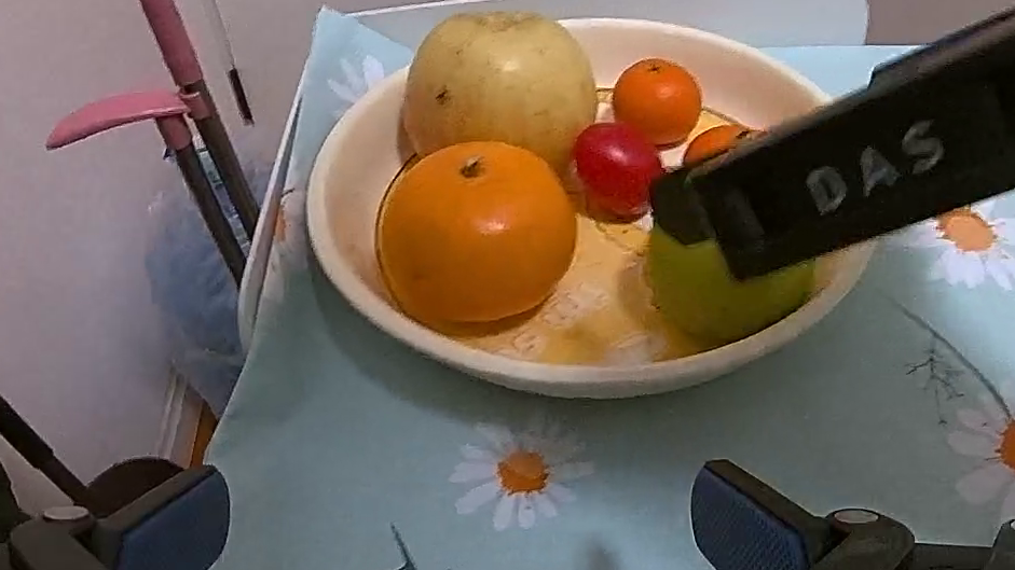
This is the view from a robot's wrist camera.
Q: Which should a helper touch first if told to work through the objects from left to right in this photo, the orange near (479, 228) or the green apple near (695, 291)?
(A) the green apple
(B) the orange
A: B
Q: Suppose the green apple gets nudged to the right in the picture; would it end up more centred?
(A) yes
(B) no
A: B
